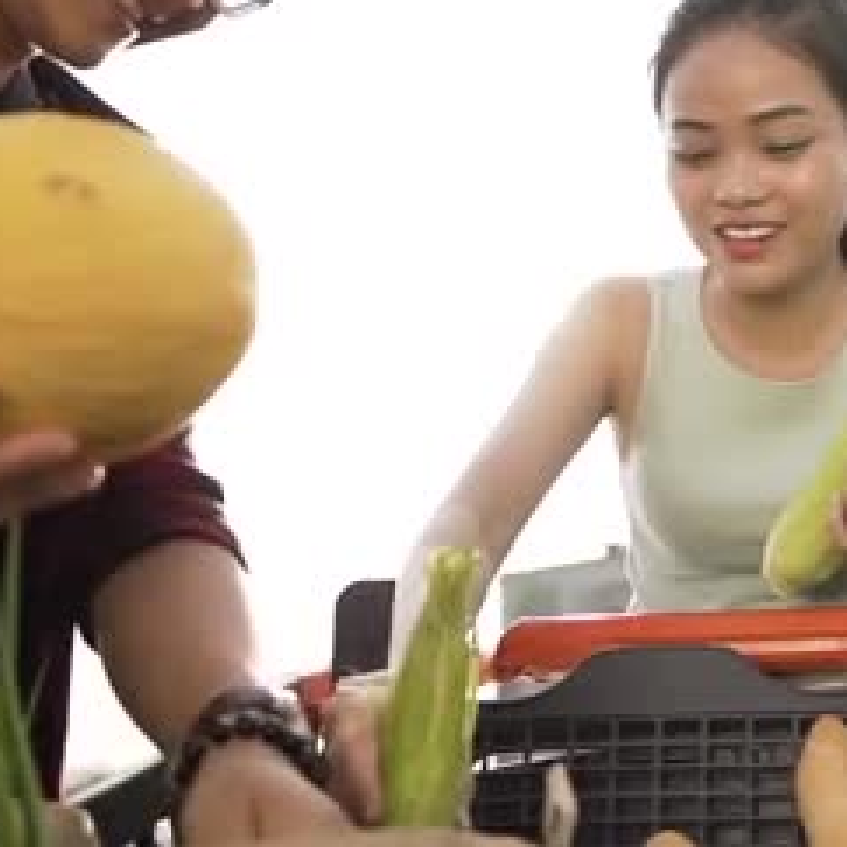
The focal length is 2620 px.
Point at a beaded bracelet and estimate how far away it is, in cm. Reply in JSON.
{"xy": [250, 726], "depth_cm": 148.7}
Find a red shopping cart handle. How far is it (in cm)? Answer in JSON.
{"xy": [705, 628], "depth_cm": 160.1}
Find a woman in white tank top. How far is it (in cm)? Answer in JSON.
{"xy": [757, 337], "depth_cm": 199.2}
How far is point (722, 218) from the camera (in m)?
1.900
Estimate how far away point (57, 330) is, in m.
1.104
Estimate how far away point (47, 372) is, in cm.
111.0
